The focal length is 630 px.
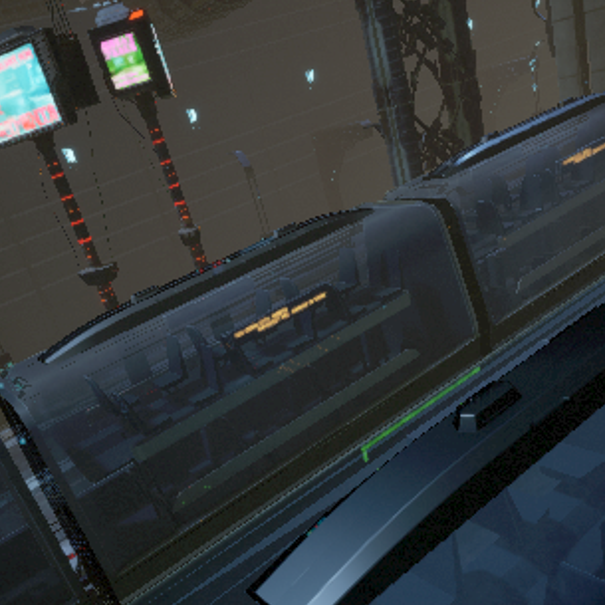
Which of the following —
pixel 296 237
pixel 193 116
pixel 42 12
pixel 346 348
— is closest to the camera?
pixel 296 237

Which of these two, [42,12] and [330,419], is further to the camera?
[42,12]

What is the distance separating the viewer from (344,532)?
10.9ft

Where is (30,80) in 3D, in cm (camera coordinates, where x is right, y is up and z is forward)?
(-492, 392, 1174)

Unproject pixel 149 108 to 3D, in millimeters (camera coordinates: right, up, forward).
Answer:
(-3317, 4067, 14055)

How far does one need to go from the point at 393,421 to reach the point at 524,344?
382 cm

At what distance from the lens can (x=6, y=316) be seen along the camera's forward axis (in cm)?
2361

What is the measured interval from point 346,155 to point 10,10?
15.9 meters

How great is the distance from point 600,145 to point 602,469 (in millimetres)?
10593

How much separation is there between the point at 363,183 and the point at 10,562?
2748 centimetres

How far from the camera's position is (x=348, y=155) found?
108 feet

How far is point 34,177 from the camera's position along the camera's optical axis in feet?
79.3

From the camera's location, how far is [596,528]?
18.2ft

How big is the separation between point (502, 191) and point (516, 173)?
20.1 metres

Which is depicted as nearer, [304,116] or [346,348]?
[346,348]

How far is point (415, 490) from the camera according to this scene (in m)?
3.43

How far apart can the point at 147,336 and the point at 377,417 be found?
16.3 m

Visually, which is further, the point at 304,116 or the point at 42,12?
the point at 304,116

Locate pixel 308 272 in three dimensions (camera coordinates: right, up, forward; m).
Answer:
(0.18, 1.11, 27.58)

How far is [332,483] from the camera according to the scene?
10.5m

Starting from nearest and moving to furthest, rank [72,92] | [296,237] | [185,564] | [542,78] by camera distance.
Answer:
[185,564] → [296,237] → [72,92] → [542,78]

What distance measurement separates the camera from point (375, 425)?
1101 centimetres

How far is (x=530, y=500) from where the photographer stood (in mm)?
5403
